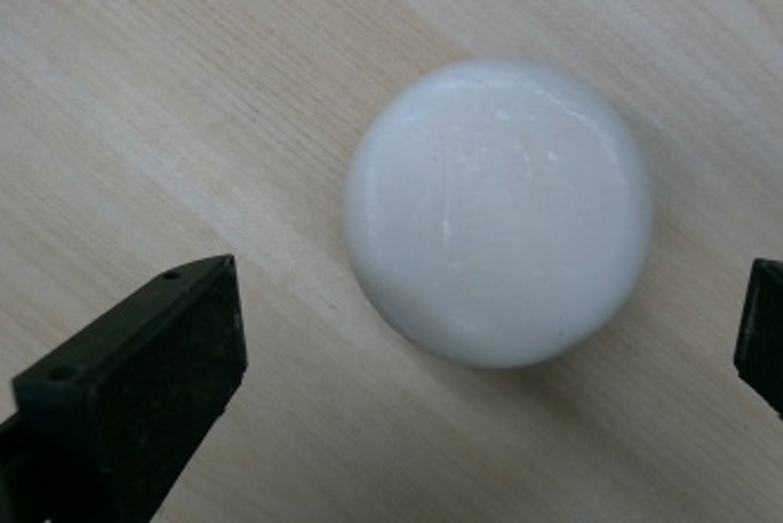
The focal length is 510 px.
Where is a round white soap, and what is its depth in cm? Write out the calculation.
Location: (498, 216)
Edges: (345, 214), (650, 214)
Size in pixels = 650 − 345 = 305 px
Physical size ≈ 6.1 cm
Depth = focal length × physical size / size in pixels = 510 × 6.1 / 305 = 10.2 cm
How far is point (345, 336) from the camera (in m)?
0.144
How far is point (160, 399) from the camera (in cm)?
6.7
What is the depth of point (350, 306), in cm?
14.3
